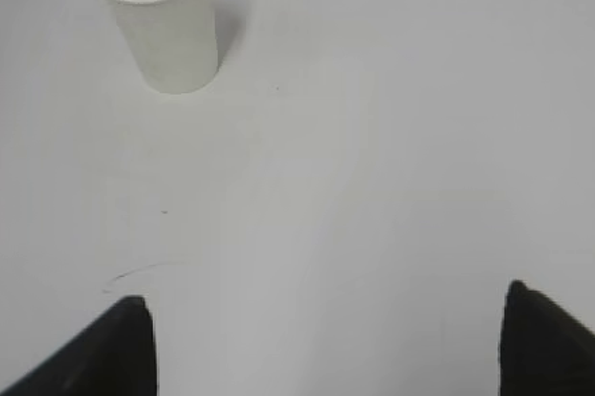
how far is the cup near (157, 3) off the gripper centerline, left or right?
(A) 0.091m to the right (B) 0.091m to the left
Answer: B
